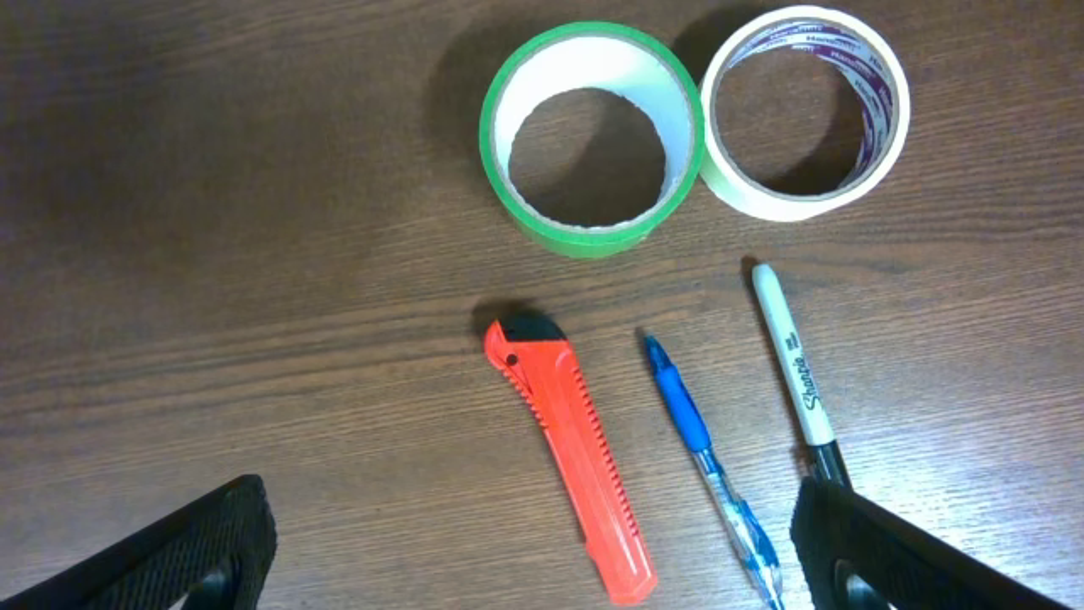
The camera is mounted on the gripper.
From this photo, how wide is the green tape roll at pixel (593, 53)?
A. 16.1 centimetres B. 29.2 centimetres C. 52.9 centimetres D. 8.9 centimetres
D
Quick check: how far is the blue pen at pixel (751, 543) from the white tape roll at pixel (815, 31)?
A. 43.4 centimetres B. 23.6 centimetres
B
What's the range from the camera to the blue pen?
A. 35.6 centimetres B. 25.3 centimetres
B
